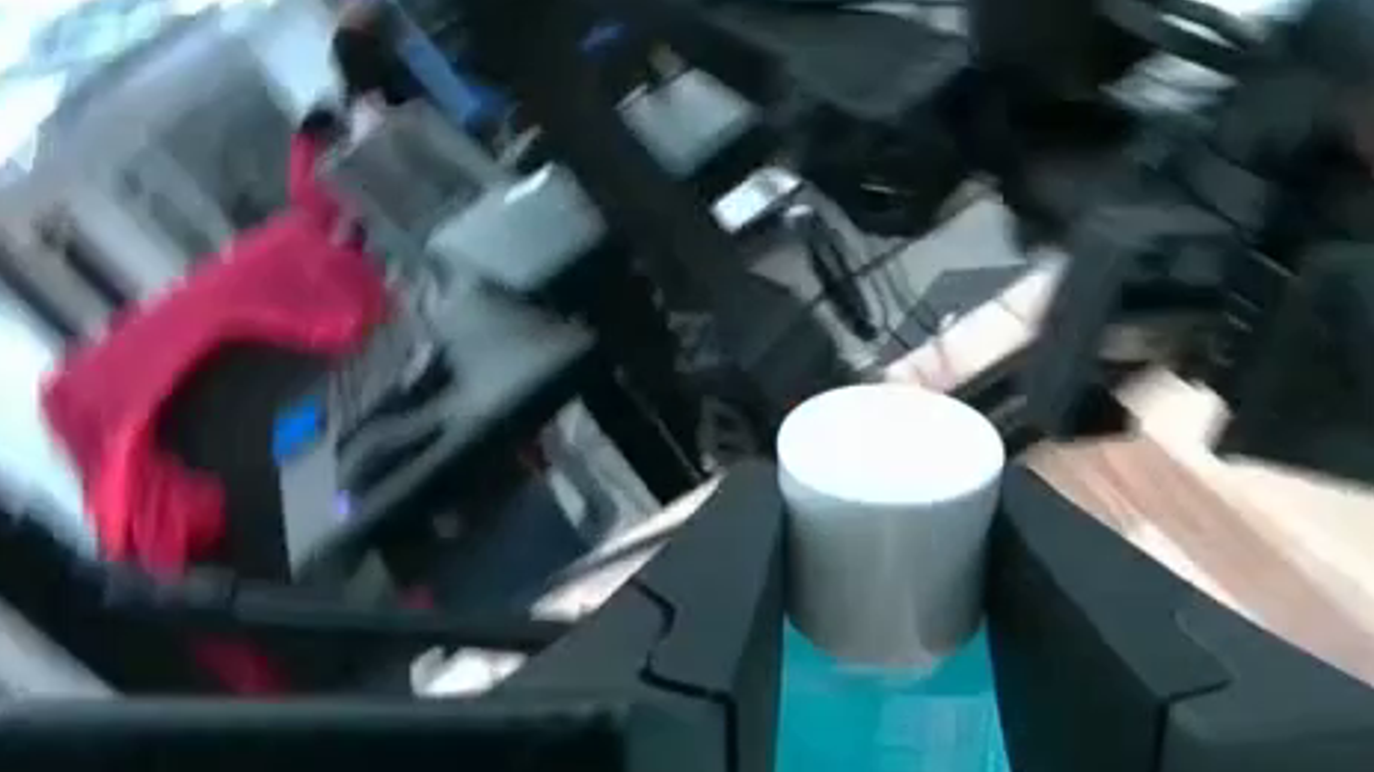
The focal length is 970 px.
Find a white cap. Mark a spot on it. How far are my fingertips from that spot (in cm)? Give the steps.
Where the fingertips would meet: pixel (882, 505), depth ≈ 10.9 cm
White cap: pixel (891, 455), depth ≈ 9.3 cm
Ahead = object depth - fingertip depth = 9.3 - 10.9 = -1.6 cm
Right of the fingertips ≈ -0.1 cm
Down from the fingertips ≈ -0.7 cm
Total distance = √(ahead² + right² + down²) = √((-1.6)² + (-0.1)² + (-0.7)²) = 1.7 cm
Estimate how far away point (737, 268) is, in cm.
52.4
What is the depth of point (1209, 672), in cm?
6.2
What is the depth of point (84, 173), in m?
3.94
